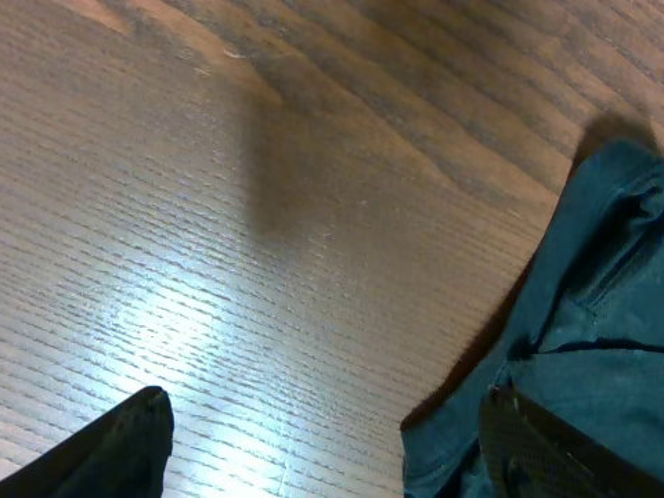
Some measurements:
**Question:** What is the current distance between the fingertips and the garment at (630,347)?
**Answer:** 18.1cm

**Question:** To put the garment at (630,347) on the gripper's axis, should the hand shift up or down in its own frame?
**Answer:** down

